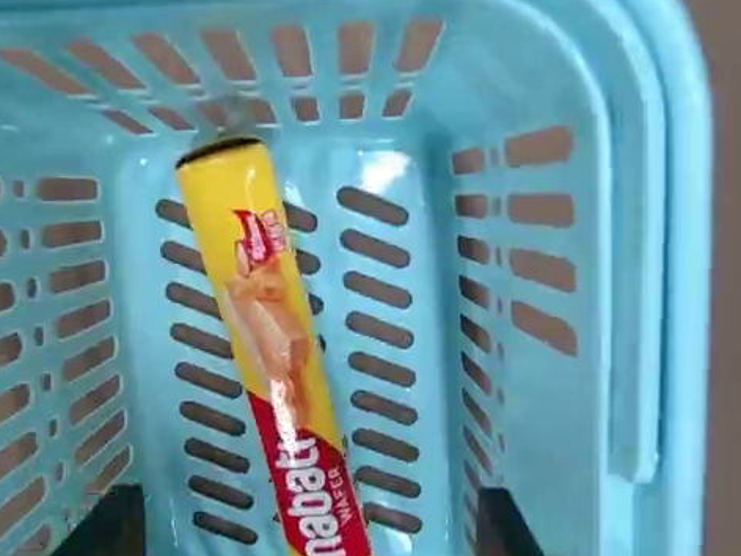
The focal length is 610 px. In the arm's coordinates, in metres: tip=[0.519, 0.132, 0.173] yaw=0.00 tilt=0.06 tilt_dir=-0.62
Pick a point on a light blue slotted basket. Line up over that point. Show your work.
Light blue slotted basket: at (474, 96)
Spot straight below the gripper: (318, 403)
Error right in the picture ≈ 0.058 m
Error up in the picture ≈ 0.113 m
Picture right, in the arm's axes = (cos(yaw), sin(yaw)) = (cos(0.00), sin(0.00)) = (1.000, 0.000)
Picture up, in the arm's axes = (-sin(yaw), cos(yaw)) = (0.000, 1.000)
Move = error right · picture right + error up · picture up = 0.058 · (1.000, 0.000) + 0.113 · (0.000, 1.000) = (0.058, 0.113) m
New position = tip + move = (0.519, 0.132) + (0.058, 0.113) = (0.577, 0.245) m
Distance to move = √(0.058² + 0.113²) = 0.127 m
Lined up before moving (within 0.02 m)? 0.127 ≥ 0.02, so no
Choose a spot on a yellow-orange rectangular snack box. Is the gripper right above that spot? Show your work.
Yellow-orange rectangular snack box: at (226, 179)
Spot straight below the gripper: (318, 403)
Error right in the picture ≈ -0.032 m
Error up in the picture ≈ 0.083 m
Picture right, in the arm's axes = (cos(yaw), sin(yaw)) = (cos(0.00), sin(0.00)) = (1.000, 0.000)
Picture up, in the arm's axes = (-sin(yaw), cos(yaw)) = (0.000, 1.000)
Move = error right · picture right + error up · picture up = -0.032 · (1.000, 0.000) + 0.083 · (0.000, 1.000) = (-0.032, 0.083) m
New position = tip + move = (0.519, 0.132) + (-0.032, 0.083) = (0.487, 0.215) m
Distance to move = √((-0.032)² + 0.083²) = 0.089 m
Lined up (within 0.02 m)? 0.089 ≥ 0.02, so no
